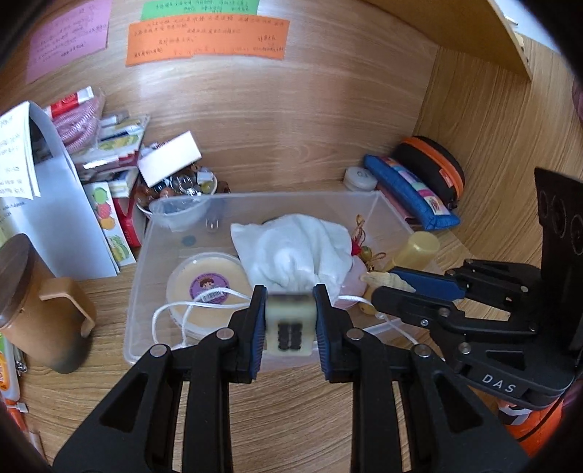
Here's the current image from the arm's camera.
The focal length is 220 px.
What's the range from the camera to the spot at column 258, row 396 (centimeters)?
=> 15.0
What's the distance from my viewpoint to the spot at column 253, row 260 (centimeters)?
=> 14.7
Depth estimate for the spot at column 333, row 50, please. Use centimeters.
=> 24.4
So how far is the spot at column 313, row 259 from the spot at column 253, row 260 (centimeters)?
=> 4.0
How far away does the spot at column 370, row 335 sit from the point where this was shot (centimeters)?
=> 7.4
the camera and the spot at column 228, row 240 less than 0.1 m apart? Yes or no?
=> no
